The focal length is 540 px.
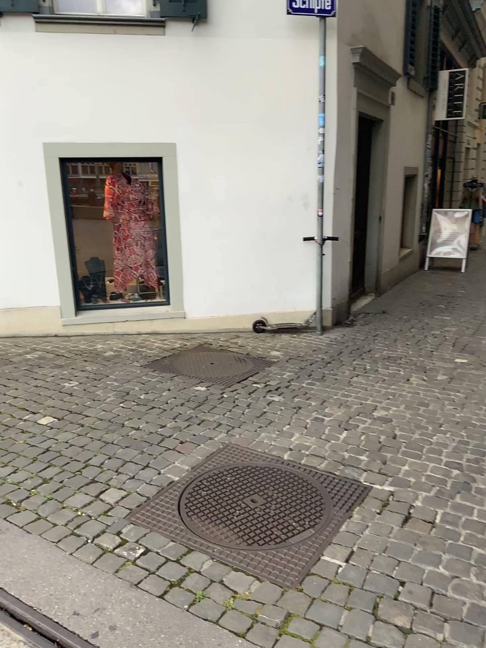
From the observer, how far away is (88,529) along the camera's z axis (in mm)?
2178

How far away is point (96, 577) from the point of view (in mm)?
1879

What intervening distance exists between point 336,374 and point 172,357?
4.58 feet

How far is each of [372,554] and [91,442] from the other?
5.21 feet

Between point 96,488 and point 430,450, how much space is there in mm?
1737

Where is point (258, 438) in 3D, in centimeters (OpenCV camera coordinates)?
(9, 68, 302)

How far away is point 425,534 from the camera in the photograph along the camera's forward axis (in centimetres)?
213

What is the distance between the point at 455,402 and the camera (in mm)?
3621

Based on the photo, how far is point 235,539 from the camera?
2.12 meters

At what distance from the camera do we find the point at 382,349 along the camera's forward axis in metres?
4.88

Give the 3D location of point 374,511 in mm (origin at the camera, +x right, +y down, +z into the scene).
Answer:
(565, 828, 2301)

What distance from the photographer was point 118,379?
3.91m

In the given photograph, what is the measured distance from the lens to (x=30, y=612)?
68.2 inches

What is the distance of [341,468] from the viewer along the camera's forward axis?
2678mm

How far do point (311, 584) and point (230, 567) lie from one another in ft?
0.97

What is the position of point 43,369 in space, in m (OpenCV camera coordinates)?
(-1.53, 0.40, 4.14)

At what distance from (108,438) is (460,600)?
6.22 ft

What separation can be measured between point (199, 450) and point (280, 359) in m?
1.88
